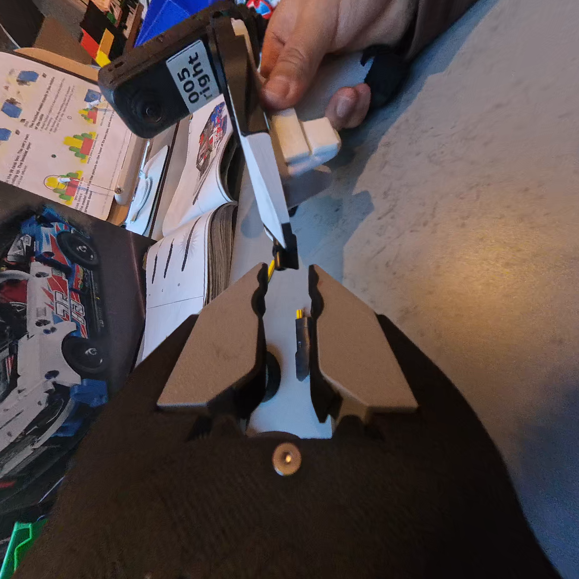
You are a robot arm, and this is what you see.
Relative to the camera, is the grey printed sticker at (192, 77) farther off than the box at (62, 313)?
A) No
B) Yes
A

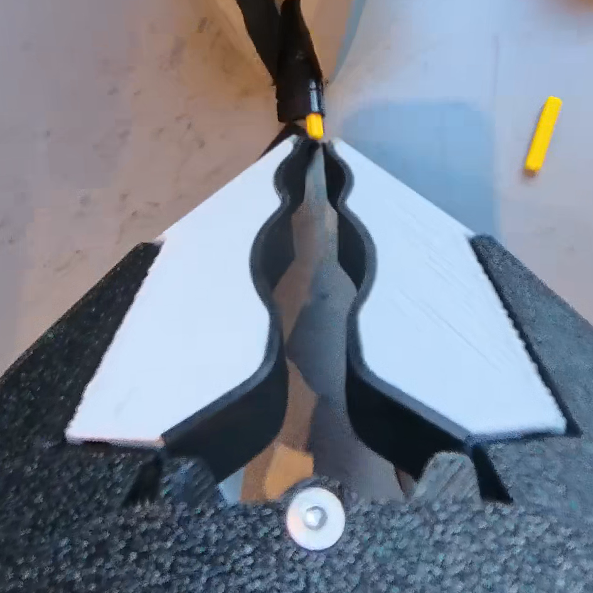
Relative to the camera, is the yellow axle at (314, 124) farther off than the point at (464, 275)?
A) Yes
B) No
A

